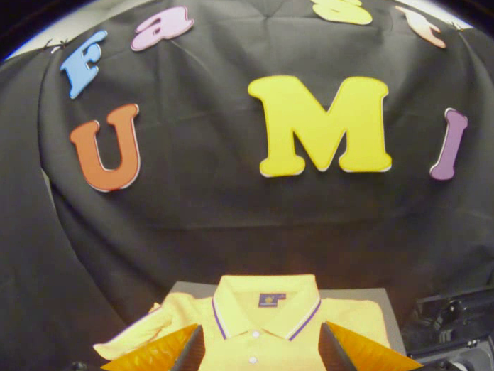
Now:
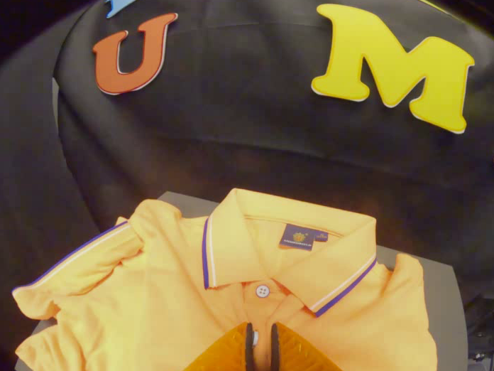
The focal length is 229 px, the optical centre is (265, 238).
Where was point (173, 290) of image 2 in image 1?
[208, 337]
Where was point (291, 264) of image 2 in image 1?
[267, 316]
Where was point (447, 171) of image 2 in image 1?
[390, 202]
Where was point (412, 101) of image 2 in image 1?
[340, 158]
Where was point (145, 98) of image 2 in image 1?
[131, 194]
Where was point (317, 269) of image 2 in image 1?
[284, 317]
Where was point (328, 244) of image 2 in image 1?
[287, 300]
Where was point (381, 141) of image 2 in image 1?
[326, 199]
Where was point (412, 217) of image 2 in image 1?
[375, 248]
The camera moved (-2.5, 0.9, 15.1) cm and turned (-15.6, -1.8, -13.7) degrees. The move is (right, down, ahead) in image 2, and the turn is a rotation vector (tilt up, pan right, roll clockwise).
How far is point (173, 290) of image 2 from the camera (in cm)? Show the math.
In image 1: (208, 337)
Lens distortion: too large to triangulate
Depth by eye ≈ 15.6 cm
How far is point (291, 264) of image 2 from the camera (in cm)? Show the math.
In image 1: (267, 316)
Lens distortion: too large to triangulate
Depth by eye ≈ 18.1 cm
